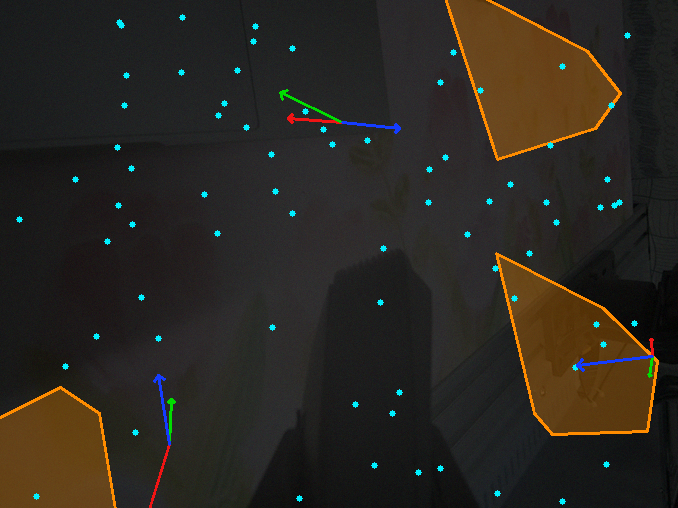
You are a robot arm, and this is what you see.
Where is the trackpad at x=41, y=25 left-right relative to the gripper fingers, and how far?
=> Left: 102 mm.
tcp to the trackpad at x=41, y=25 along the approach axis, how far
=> 79 mm.
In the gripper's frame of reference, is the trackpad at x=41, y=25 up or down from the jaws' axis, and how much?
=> Up: 82 mm.
